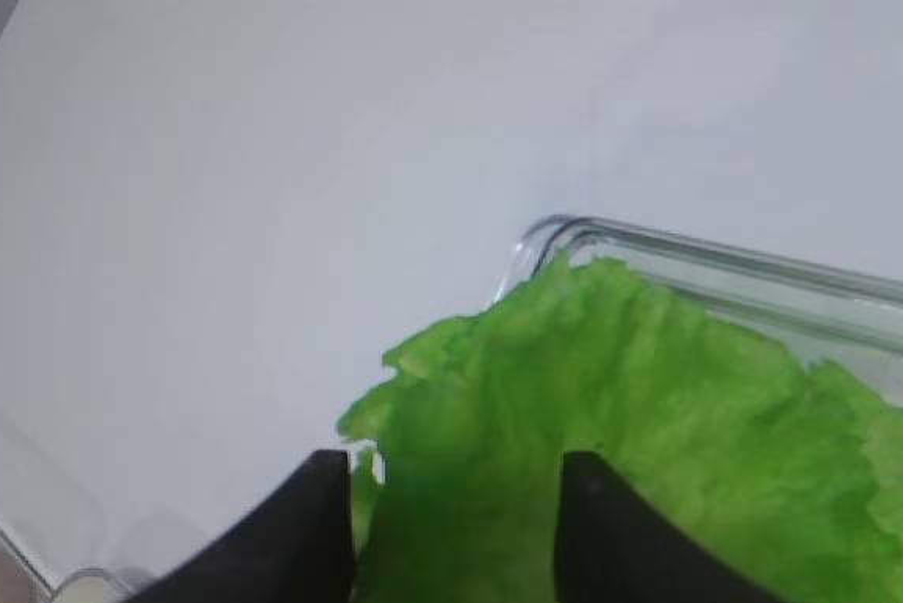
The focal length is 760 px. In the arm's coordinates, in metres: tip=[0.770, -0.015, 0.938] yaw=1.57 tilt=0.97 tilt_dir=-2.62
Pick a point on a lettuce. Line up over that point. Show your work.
Lettuce: pixel (642, 472)
Going straight down, the gripper lands at: (465, 565)
Offset right in the image ≈ 0.015 m
Offset up in the image ≈ 0.021 m
Image right, in the arm's axes = (cos(yaw), sin(yaw)) = (cos(1.57), sin(1.57)) = (0.001, 1.000)
Image up, in the arm's axes = (-sin(yaw), cos(yaw)) = (-1.000, 0.001)
Move = offset right × image right + offset up × image up = 0.015 × (0.001, 1.000) + 0.021 × (-1.000, 0.001) = (-0.021, 0.015) m
Target = tip + move = (0.770, -0.015) + (-0.021, 0.015) = (0.749, 0.000) m
Length of the move = √((-0.021)² + 0.015²) = 0.026 m
Lined up before the move (within 0.02 m)? 0.026 ≥ 0.02, so no
